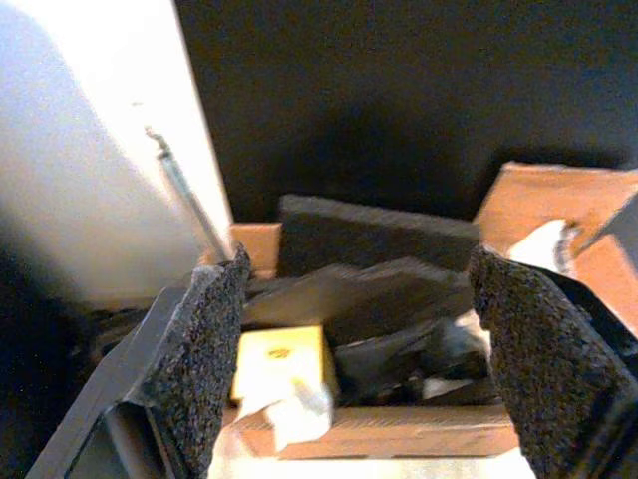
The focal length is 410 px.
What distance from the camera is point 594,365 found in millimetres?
64

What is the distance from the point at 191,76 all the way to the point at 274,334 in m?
0.282

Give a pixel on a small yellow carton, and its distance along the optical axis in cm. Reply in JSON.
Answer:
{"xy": [278, 359], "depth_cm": 44.2}

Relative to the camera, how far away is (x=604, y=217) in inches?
17.32

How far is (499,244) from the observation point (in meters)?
0.478

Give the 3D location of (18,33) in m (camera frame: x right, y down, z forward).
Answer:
(-0.324, -0.218, 0.437)

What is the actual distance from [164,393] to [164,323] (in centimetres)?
1.4

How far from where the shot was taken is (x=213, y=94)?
357mm

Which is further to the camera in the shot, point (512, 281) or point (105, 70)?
point (105, 70)

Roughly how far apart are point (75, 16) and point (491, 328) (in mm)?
507

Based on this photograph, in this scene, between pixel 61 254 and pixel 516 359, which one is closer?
pixel 516 359

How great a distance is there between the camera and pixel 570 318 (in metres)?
0.071

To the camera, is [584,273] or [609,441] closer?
[609,441]

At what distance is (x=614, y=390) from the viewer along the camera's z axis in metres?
0.061

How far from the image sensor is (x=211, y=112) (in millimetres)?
372

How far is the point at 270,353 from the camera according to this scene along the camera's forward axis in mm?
448

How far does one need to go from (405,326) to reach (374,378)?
0.120 m

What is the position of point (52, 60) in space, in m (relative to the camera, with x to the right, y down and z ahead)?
(-0.304, -0.199, 0.461)
